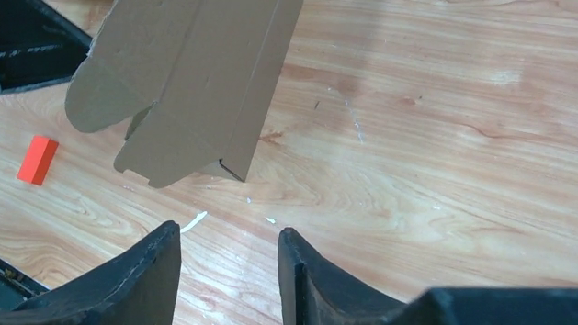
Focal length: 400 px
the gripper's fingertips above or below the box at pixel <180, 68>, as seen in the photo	below
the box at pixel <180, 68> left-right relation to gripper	left
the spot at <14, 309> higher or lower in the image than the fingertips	lower
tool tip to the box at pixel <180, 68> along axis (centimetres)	11
